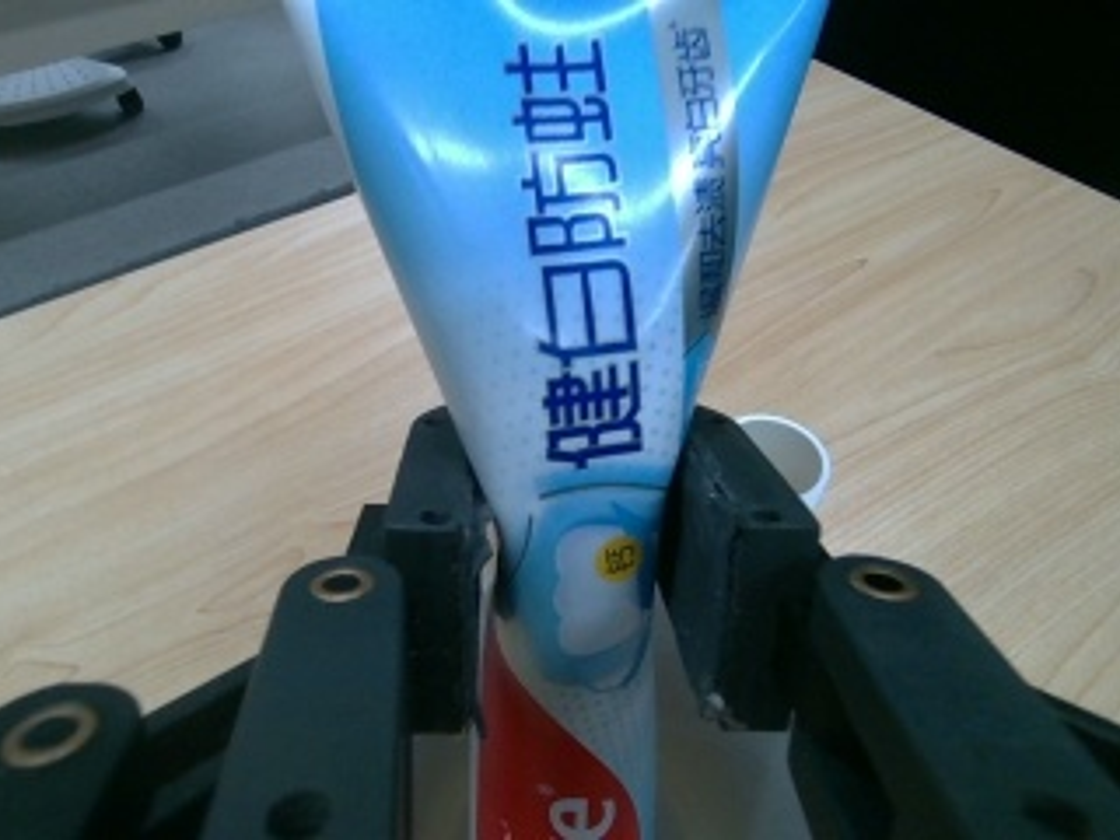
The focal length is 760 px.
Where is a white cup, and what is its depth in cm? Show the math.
Pixel: (796, 446)
Edges: (765, 415), (826, 487)
Span in the image = sqrt((826 - 765)^2 + (487 - 415)^2) = 94 px
Physical span: about 1.8 cm
Distance = focal length * physical span / span in the image = 760 * 1.8 / 94 = 14.6 cm
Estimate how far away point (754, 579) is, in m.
0.074
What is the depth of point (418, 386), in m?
0.299
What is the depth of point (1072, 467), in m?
0.262
